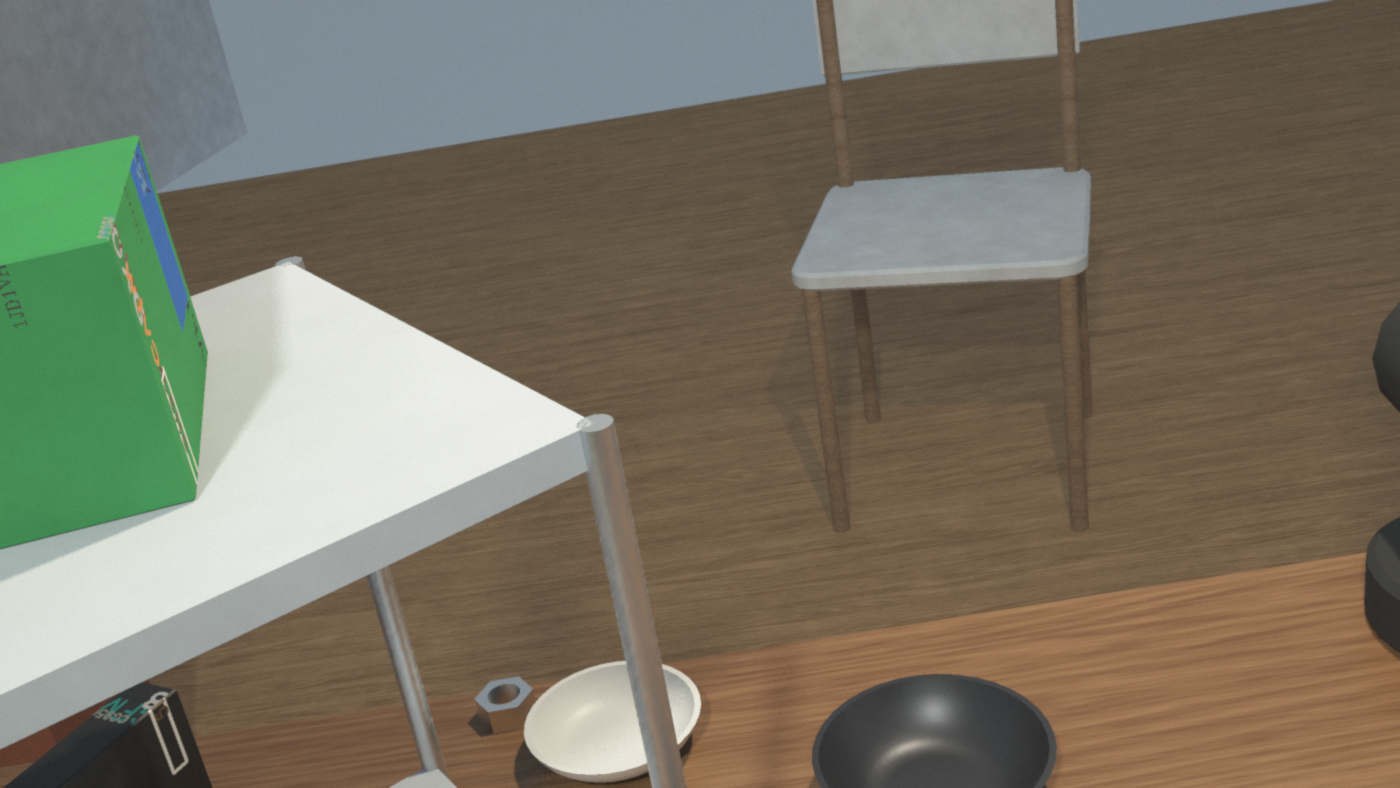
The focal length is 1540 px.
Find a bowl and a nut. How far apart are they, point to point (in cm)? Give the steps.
Bowl: at (602, 723), depth ≈ 75.2 cm
Nut: at (505, 704), depth ≈ 76.1 cm
Gap across the image ≈ 4.9 cm
Depth gap = 76.1 - 75.2 = 0.9 cm
Total distance = √(gap across the image² + depth gap²) = √(4.9² + 0.9²) = 5.0 cm
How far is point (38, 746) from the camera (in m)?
1.78
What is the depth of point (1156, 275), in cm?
324.9
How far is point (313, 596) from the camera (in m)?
0.41
